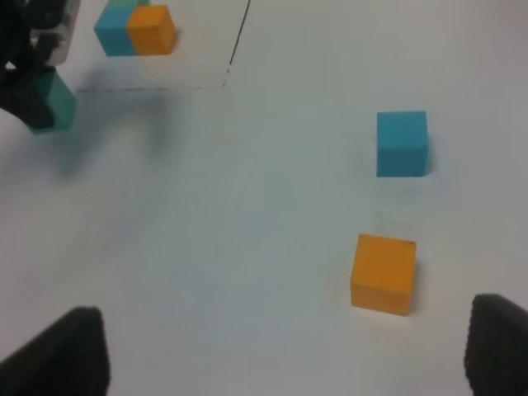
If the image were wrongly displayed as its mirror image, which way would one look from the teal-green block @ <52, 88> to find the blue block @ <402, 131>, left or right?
Left.
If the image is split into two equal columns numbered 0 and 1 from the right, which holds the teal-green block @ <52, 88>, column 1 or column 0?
Column 1.
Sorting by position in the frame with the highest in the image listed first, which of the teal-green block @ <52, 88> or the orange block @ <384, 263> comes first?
The teal-green block.
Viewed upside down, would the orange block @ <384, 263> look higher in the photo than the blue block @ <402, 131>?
Yes.
